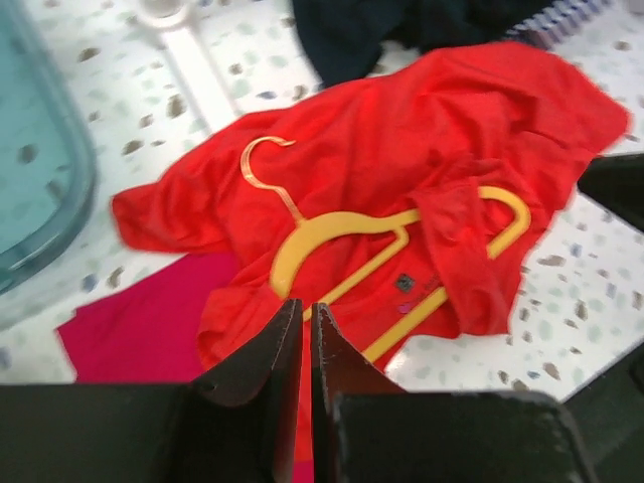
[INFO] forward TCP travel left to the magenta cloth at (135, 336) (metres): 0.081
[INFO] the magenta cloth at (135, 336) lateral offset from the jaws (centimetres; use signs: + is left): +15.4
